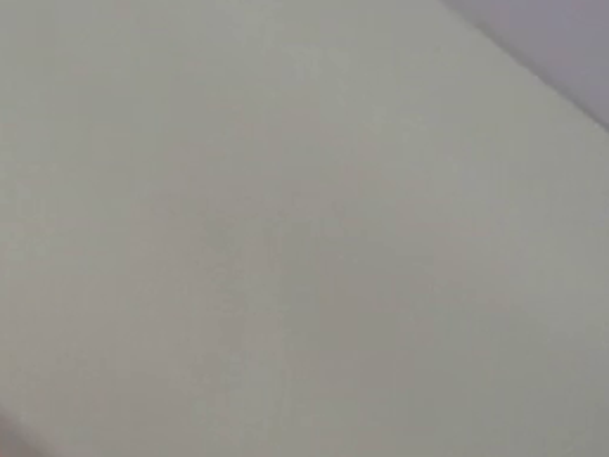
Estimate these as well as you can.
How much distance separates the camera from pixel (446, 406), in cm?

Around 37.5 centimetres.

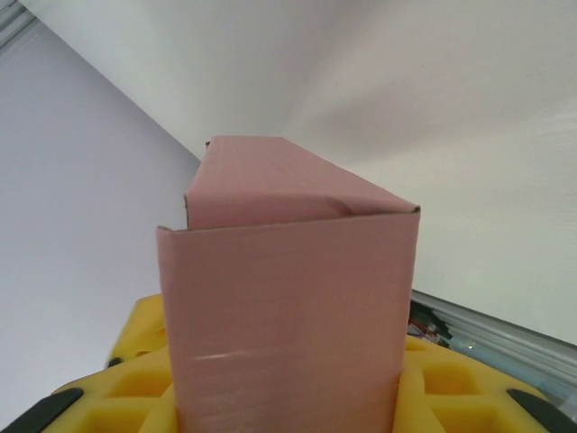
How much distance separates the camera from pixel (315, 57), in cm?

Around 18.1 centimetres.

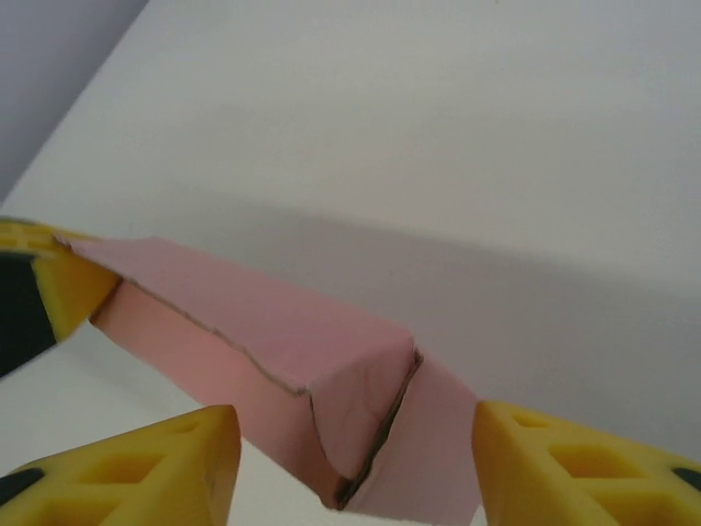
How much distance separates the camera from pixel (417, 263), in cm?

Around 24.8 centimetres.

